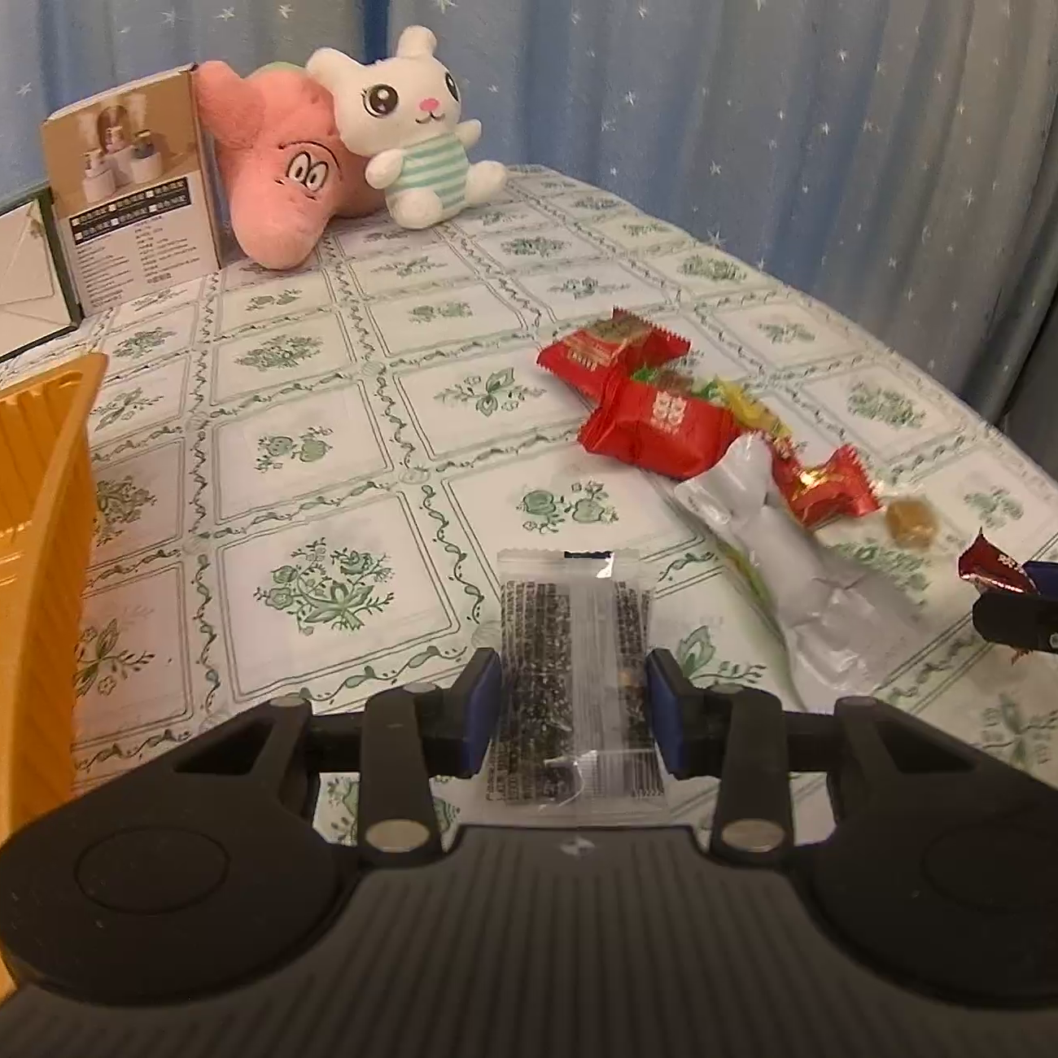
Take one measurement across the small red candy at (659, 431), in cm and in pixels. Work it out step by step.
Physical span ≈ 3.5 cm
Edge pixels: (647, 468), (672, 393)
Apparent span = √((672 − 647)² + (468 − 393)²) = 79 px
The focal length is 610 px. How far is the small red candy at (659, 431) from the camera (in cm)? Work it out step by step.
Depth = focal length × physical span ÷ apparent span = 610 × 3.5 ÷ 79 = 27.0 cm
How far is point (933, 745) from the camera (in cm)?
7.5
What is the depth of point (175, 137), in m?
0.328
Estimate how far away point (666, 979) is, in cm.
4.1
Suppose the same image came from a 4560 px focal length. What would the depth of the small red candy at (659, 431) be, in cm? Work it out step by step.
Depth = focal length × physical span ÷ apparent span = 4560 × 3.5 ÷ 79 = 202.0 cm
